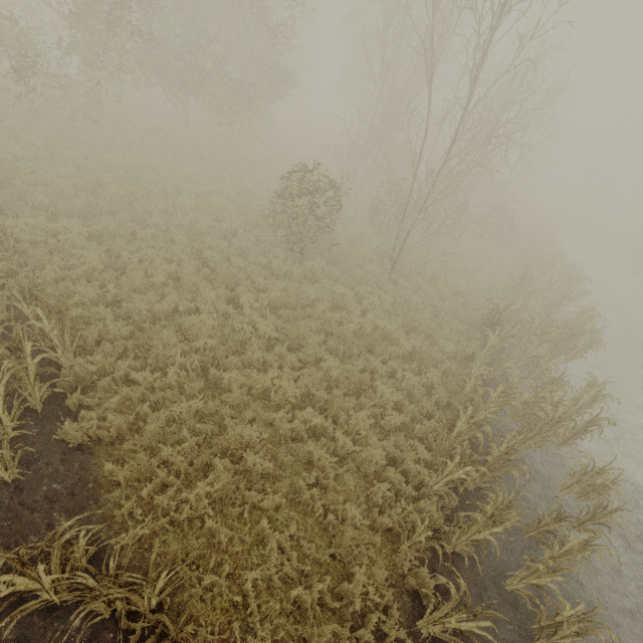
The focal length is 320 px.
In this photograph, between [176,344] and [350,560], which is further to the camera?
[176,344]

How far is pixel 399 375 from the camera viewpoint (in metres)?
8.40

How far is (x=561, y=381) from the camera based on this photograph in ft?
30.0

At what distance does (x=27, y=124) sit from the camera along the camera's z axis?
1328 centimetres

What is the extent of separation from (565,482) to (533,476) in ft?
3.15

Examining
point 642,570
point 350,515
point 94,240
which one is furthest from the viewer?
point 94,240

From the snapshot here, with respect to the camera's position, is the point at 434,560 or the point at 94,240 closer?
the point at 434,560

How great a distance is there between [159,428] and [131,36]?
1465cm

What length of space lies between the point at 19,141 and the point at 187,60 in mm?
7961

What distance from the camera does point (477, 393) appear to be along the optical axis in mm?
8062

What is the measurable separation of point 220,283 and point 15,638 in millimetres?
7351

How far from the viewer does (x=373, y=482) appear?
6.36 m

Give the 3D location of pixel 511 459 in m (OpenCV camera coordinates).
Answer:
(3.62, 2.63, 6.11)

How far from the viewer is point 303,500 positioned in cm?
566

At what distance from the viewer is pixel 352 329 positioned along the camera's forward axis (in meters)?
9.30

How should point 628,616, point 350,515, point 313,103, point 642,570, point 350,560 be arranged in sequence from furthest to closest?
1. point 313,103
2. point 642,570
3. point 628,616
4. point 350,515
5. point 350,560

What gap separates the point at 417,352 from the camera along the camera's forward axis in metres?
9.48

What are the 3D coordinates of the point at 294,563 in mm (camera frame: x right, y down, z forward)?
(-392, 3555, 4730)

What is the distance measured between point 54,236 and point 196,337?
5.51 m

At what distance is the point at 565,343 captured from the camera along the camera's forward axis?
38.9ft

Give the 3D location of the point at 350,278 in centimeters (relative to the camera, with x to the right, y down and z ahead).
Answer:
(103, -153, 1152)

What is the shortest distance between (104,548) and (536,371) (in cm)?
1201

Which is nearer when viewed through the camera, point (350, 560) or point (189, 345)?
point (350, 560)
